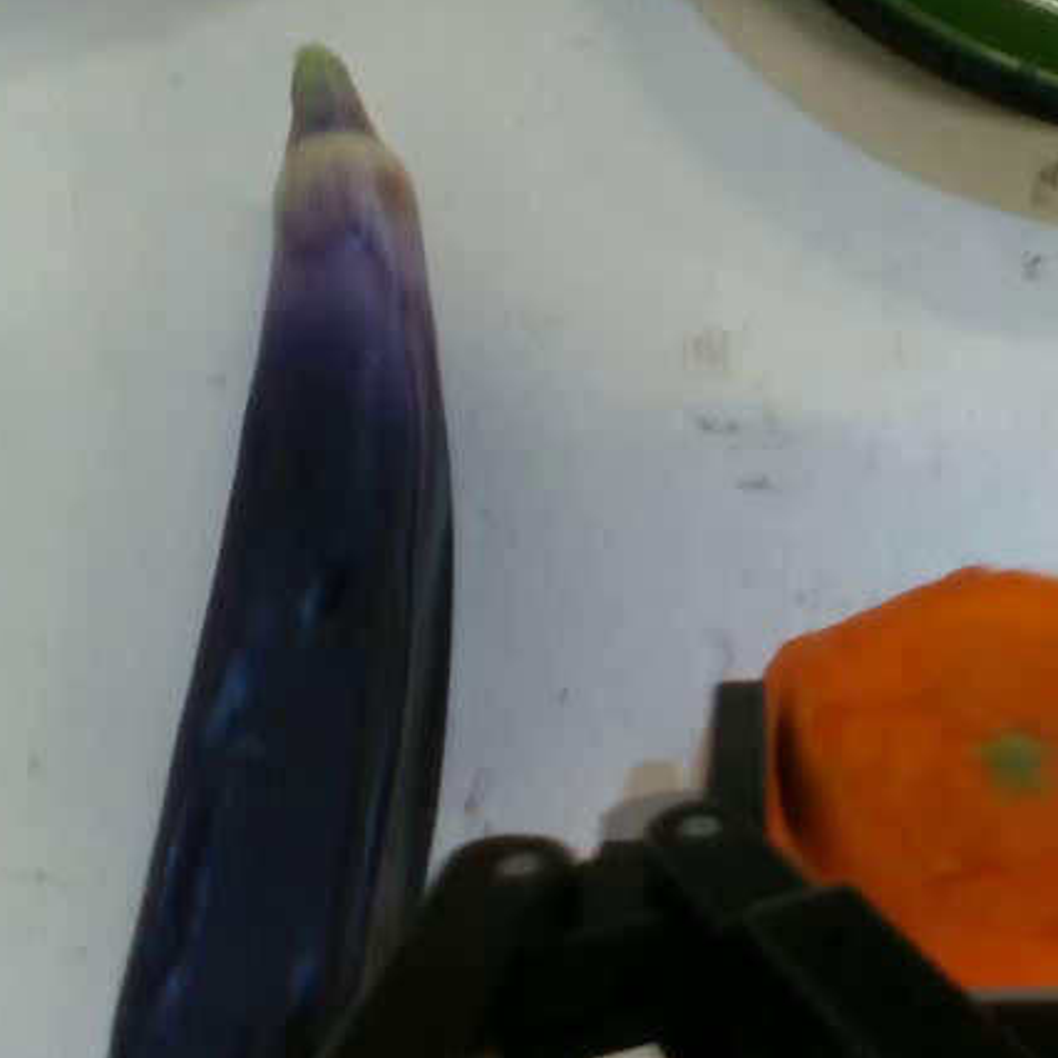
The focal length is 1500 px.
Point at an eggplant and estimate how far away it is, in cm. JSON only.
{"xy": [289, 863], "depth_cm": 22.1}
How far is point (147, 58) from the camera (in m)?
0.29
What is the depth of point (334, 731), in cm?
22.6
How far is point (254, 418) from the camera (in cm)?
24.3
